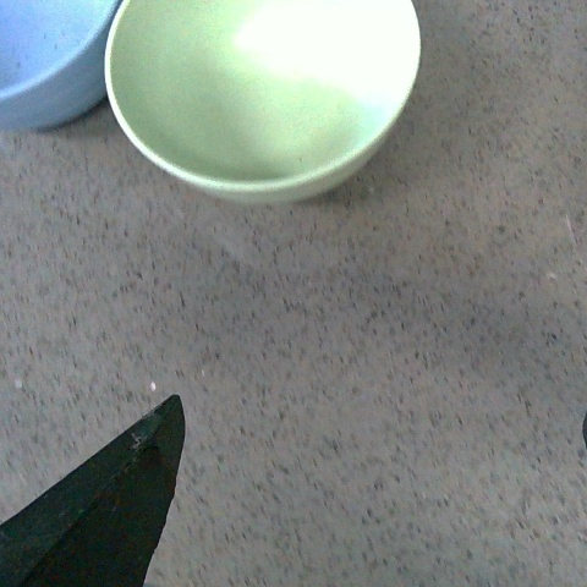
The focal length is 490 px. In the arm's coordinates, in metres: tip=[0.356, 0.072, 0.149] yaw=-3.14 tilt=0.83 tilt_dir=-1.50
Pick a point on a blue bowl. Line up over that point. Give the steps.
Blue bowl: pixel (21, 60)
Spot straight below the gripper: (369, 433)
Offset right in the picture ≈ -0.198 m
Offset up in the picture ≈ 0.202 m
Picture right, in the arm's axes = (cos(yaw), sin(yaw)) = (cos(-3.14), sin(-3.14)) = (-1.000, -0.002)
Picture up, in the arm's axes = (-sin(yaw), cos(yaw)) = (0.002, -1.000)
Move = offset right · picture right + offset up · picture up = -0.198 · (-1.000, -0.002) + 0.202 · (0.002, -1.000) = (0.198, -0.202) m
Target = tip + move = (0.356, 0.072) + (0.198, -0.202) = (0.554, -0.130) m
Length of the move = √(0.198² + (-0.202)²) = 0.283 m
Already lined up (within 0.02 m)? 0.283 ≥ 0.02, so no
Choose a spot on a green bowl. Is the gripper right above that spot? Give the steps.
Green bowl: pixel (261, 100)
Spot straight below the gripper: (369, 433)
Offset right in the picture ≈ -0.058 m
Offset up in the picture ≈ 0.172 m
Picture right, in the arm's axes = (cos(yaw), sin(yaw)) = (cos(-3.14), sin(-3.14)) = (-1.000, -0.002)
Picture up, in the arm's axes = (-sin(yaw), cos(yaw)) = (0.002, -1.000)
Move = offset right · picture right + offset up · picture up = -0.058 · (-1.000, -0.002) + 0.172 · (0.002, -1.000) = (0.058, -0.172) m
Target = tip + move = (0.356, 0.072) + (0.058, -0.172) = (0.414, -0.100) m
Length of the move = √(0.058² + (-0.172)²) = 0.182 m
Lined up (within 0.02 m)? 0.182 ≥ 0.02, so no
